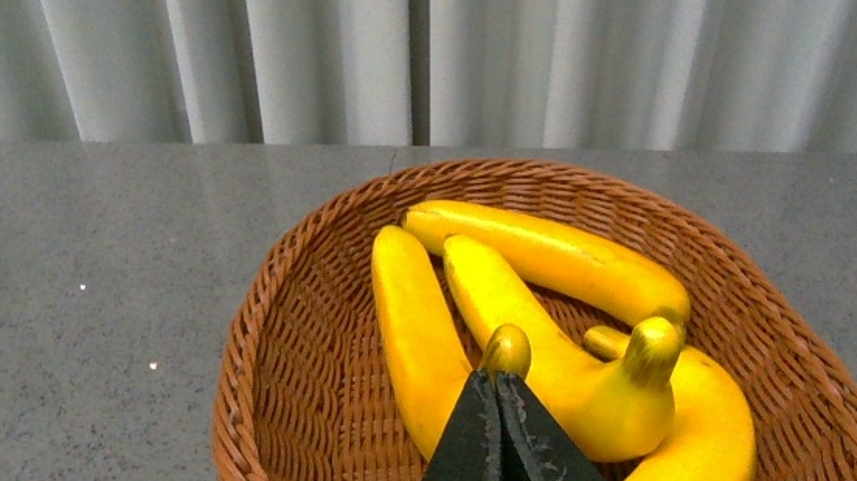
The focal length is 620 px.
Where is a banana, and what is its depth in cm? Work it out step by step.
Location: (564, 258)
Edge pixels: (412, 206), (689, 307)
Span in pixels = √((689 − 412)² + (307 − 206)²) = 295 px
True span ≈ 17.5 cm
Distance = focal length × true span ÷ span in pixels = 620 × 17.5 ÷ 295 = 36.8 cm
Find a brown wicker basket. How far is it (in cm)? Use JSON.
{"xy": [319, 463], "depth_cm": 26.7}
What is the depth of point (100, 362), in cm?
34.5
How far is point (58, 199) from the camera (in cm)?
52.0
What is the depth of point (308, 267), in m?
0.340
